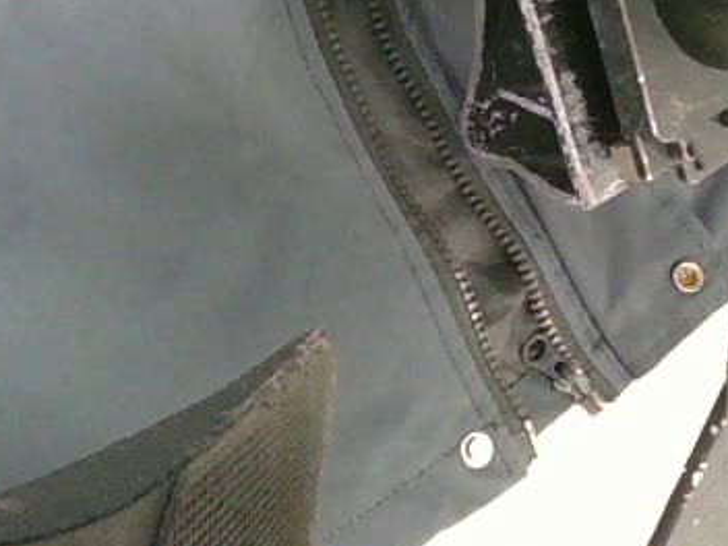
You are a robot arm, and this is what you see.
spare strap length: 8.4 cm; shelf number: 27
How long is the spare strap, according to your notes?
8.4 cm

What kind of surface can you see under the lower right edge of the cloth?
a bright white surface

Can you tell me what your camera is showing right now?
A close view of grey-blue fabric with an open zip and round metal fasteners, with parts of a dark gripper at the lower left and upper right.

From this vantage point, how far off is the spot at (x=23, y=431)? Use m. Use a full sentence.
Measured from the camera, the spot at (x=23, y=431) is 0.232 meters away.

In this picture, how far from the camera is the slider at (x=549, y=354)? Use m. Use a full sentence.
From the lens, the slider at (x=549, y=354) is about 0.287 meters away.

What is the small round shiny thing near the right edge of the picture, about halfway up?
a round metal fastener

